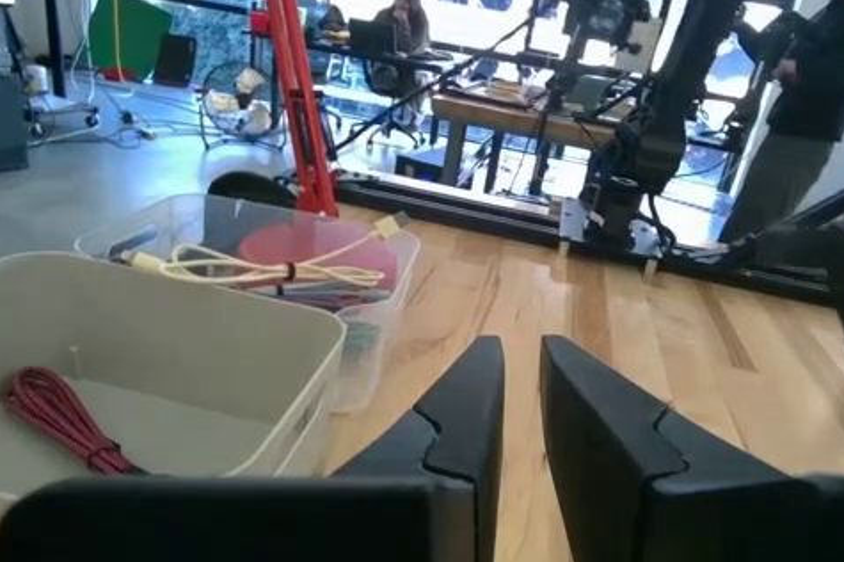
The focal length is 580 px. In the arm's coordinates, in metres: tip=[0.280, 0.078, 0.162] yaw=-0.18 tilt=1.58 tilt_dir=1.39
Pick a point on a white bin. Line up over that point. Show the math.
White bin: pixel (196, 365)
Where the gripper would land: below the picture
Gap right in the picture ~ -0.157 m
Gap up in the picture ~ 0.196 m
Picture right, in the arm's axes = (cos(yaw), sin(yaw)) = (cos(-0.18), sin(-0.18)) = (0.984, -0.179)
Picture up, in the arm's axes = (-sin(yaw), cos(yaw)) = (0.179, 0.984)
Move = gap right * picture right + gap up * picture up = -0.157 * (0.984, -0.179) + 0.196 * (0.179, 0.984) = (-0.119, 0.221) m
Goal = tip + move = (0.280, 0.078) + (-0.119, 0.221) = (0.161, 0.299) m
Length of the move = sqrt((-0.119)**2 + 0.221**2) = 0.251 m
Lined up to begin with (within 0.02 m)? 0.251 >= 0.02, so no
